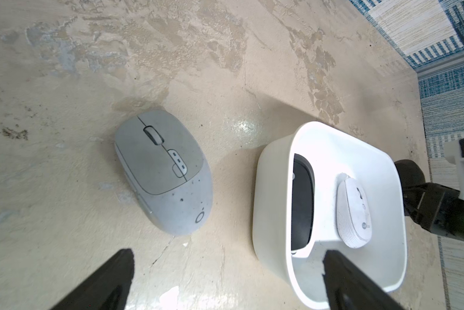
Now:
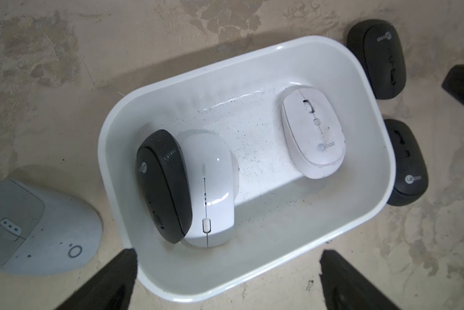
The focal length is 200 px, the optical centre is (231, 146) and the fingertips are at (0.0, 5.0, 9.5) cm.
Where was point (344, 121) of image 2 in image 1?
[374, 215]
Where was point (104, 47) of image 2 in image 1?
[260, 66]
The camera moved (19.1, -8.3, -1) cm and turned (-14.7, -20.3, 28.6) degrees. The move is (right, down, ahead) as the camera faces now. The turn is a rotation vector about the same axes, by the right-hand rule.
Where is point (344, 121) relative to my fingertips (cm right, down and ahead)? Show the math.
Match in image 1: (374, 215)
Lens distortion: small
With the camera's turn undone = (374, 215) rotated by (14.7, 20.3, -28.6) degrees = (533, 49)
Parallax in x = 533 − 344 = 189 px
Pixels from centre = 533 − 231 = 302 px
Depth = (focal length × move right − pixels from centre × move ahead) ÷ parallax = (200 × 19.1 − 302 × (-1)) ÷ 189 = (3820 − (-302)) ÷ 189 = 4122 ÷ 189 = 21.8 cm
Right of the camera ≈ 12.5 cm
Down from the camera ≈ -2.5 cm
From the fingertips = (right, down, depth) − fingertips = (12.5, -2.5, 21.8) − (0.0, 5.0, 9.5) = (12.5, -7.5, 12.3) cm
Would the fingertips close on that exact spot? no
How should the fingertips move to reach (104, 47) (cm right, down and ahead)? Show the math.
Match in image 1: (260, 66)
Lens distortion: small
With the camera's turn undone = (260, 66) rotated by (14.7, 20.3, -28.6) degrees = (277, -37)
Parallax in x = 277 − 104 = 173 px
Pixels from centre = 277 − 231 = 46 px
Depth = (focal length × move right − pixels from centre × move ahead) ÷ parallax = (200 × 19.1 − 46 × (-1)) ÷ 173 = (3820 − (-46)) ÷ 173 = 3866 ÷ 173 = 22.3 cm
Right of the camera ≈ -14.1 cm
Down from the camera ≈ -10.4 cm
From the fingertips = (right, down, depth) − fingertips = (-14.1, -10.4, 22.3) − (0.0, 5.0, 9.5) = (-14.1, -15.4, 12.8) cm
Would the fingertips close on that exact spot? no
